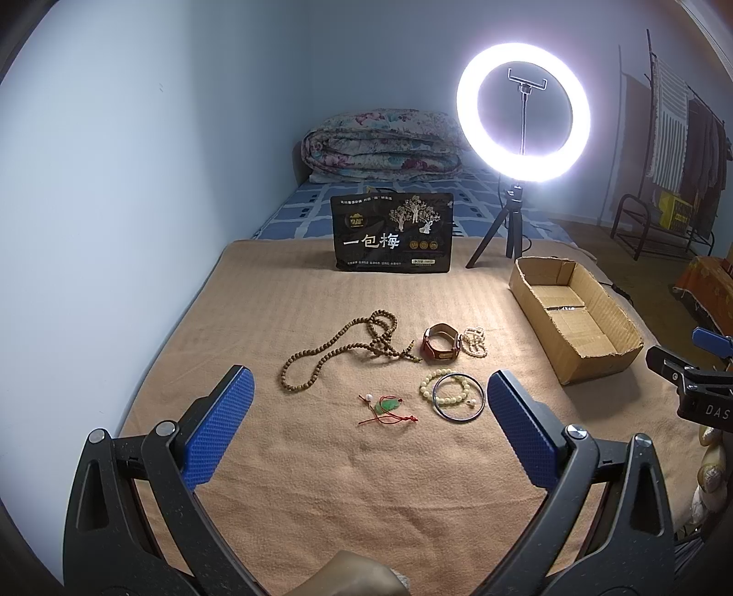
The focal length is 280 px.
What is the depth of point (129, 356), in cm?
32.3
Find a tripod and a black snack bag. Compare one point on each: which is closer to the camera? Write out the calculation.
Tripod: at (510, 212), depth: about 49.0 cm
Black snack bag: at (398, 232), depth: about 54.7 cm
Comparison: 49.0 < 54.7
Closer: tripod
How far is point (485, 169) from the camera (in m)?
1.503
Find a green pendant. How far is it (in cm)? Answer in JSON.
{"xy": [390, 404], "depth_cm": 32.9}
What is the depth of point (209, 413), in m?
0.074
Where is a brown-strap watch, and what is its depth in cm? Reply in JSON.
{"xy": [444, 329], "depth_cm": 42.4}
